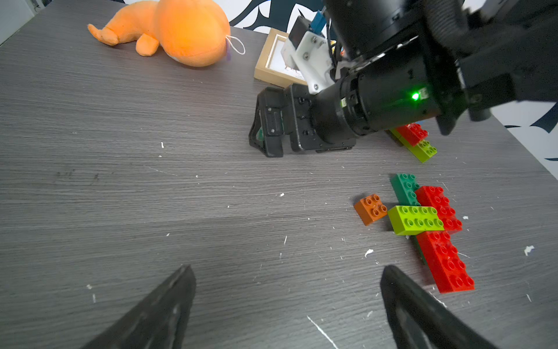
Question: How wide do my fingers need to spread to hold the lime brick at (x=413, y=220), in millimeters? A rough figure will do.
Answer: Approximately 35 mm.

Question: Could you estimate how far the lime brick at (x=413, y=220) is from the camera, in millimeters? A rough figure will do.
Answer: Approximately 256 mm.

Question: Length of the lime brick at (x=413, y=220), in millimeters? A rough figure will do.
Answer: Approximately 67 mm.

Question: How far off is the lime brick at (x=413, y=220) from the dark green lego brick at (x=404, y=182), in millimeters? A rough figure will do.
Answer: Approximately 79 mm.

